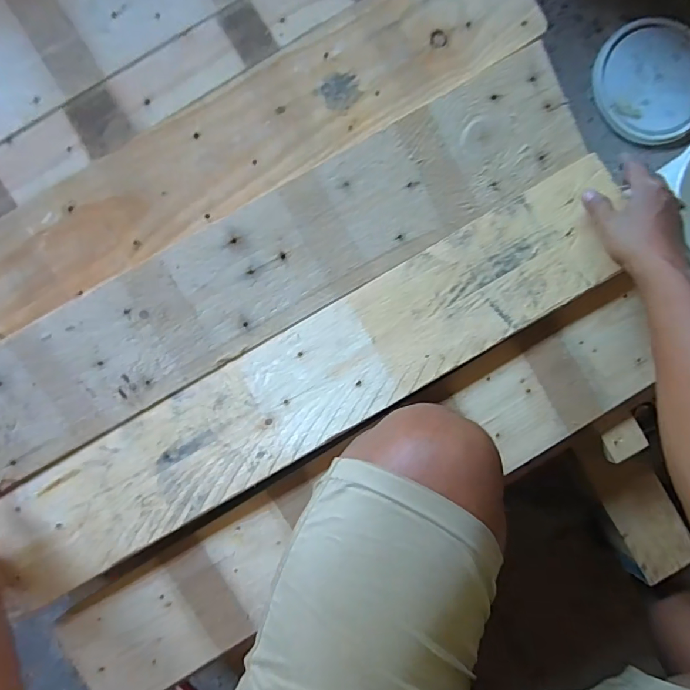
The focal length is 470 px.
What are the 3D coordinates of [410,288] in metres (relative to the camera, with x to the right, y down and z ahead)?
(0.073, -0.061, 0.524)

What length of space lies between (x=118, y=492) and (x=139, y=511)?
31mm

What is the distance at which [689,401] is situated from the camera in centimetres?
36.0

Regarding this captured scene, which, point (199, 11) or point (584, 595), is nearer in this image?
point (199, 11)

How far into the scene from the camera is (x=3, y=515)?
52.0cm

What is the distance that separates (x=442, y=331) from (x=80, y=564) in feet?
1.51

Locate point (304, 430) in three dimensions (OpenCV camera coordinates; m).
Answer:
(-0.043, 0.093, 0.505)

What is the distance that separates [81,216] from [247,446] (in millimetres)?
306

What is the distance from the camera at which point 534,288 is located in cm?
51.2

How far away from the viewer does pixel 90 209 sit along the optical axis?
21.26 inches

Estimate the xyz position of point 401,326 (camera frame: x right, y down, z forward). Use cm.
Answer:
(6.3, -1.9, 51.6)

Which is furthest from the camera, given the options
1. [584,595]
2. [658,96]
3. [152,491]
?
[584,595]

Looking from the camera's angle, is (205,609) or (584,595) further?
(584,595)

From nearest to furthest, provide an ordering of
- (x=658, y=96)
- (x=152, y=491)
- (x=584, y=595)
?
(x=152, y=491) < (x=658, y=96) < (x=584, y=595)

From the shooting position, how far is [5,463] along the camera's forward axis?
520 millimetres

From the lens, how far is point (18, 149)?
0.55 m

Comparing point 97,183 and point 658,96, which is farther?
point 658,96

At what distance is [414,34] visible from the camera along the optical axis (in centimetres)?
54.8

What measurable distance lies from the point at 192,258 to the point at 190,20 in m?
0.27

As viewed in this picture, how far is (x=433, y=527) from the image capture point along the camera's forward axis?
0.32m

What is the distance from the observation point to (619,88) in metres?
0.72

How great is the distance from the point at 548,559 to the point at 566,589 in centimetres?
6.6

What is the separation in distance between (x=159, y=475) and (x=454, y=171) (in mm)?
462
